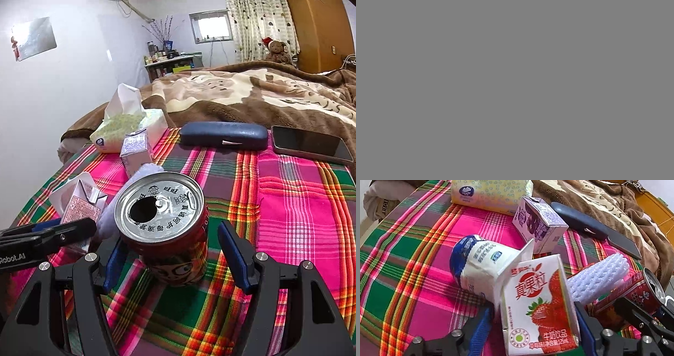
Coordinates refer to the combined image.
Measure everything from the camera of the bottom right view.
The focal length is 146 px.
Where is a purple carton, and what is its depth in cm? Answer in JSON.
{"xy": [539, 225], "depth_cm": 16.6}
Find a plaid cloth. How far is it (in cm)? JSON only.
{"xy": [416, 265], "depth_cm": 11.7}
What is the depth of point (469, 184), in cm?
17.6
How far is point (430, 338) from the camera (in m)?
0.087
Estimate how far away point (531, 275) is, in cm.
10.2
